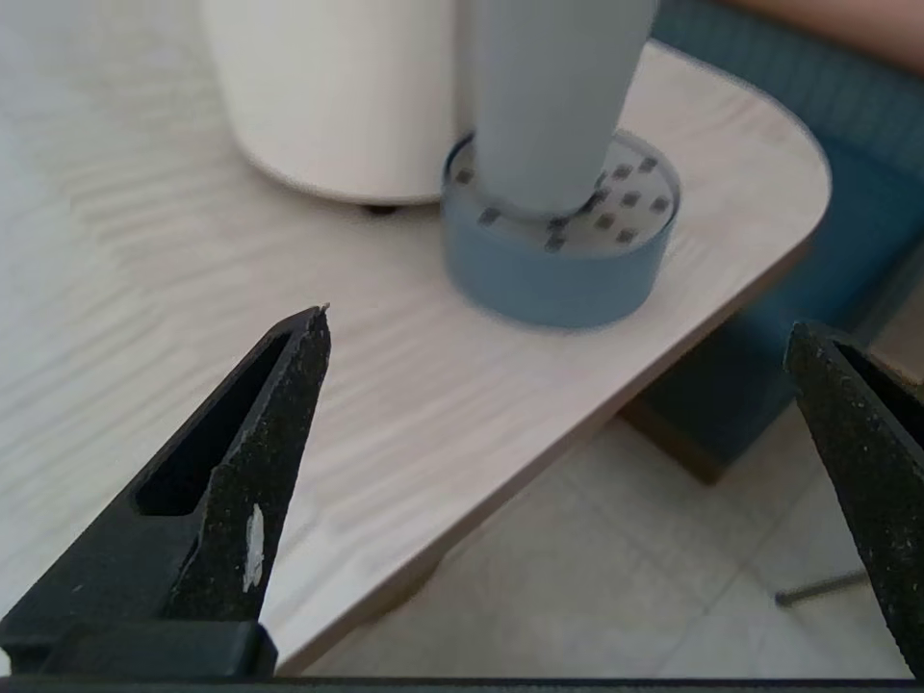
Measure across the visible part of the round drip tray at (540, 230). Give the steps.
Physical size ≈ 11.1 cm
Edge pixels: (444, 233), (670, 227)
Apparent size = √((670 - 444)² + (233 - 227)²) = 226 px
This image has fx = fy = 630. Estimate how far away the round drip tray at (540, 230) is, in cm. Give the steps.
Depth = focal length · physical size / apparent size = 630 · 11.1 / 226 = 30.9 cm
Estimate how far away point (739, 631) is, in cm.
91.6
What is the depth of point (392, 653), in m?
0.86
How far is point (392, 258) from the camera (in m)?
0.34
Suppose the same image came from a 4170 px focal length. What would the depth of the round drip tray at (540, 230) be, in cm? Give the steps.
Depth = focal length · physical size / apparent size = 4170 · 11.1 / 226 = 204.8 cm
